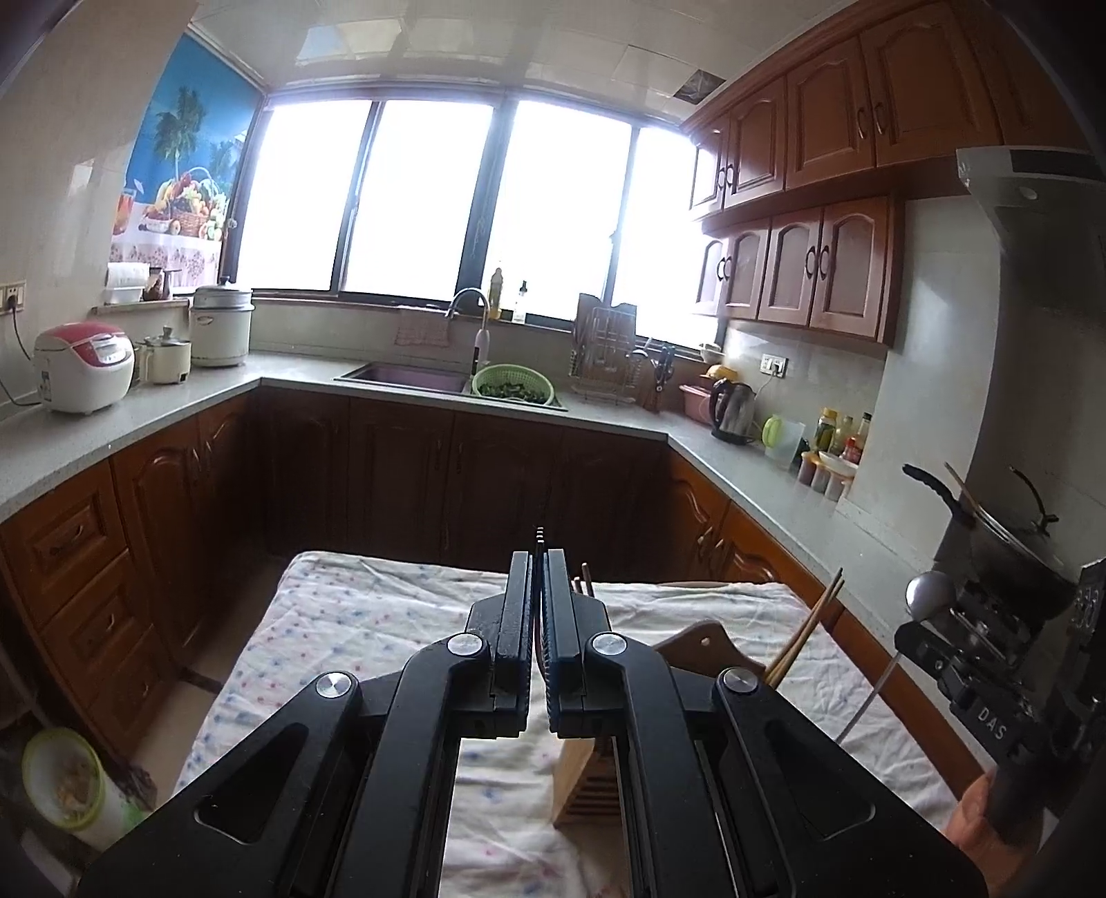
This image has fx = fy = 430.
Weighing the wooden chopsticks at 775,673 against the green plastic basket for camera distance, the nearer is the wooden chopsticks.
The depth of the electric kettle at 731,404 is one hundred forty-six centimetres.
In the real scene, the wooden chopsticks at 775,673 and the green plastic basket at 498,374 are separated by one hundred forty-nine centimetres, point to point.
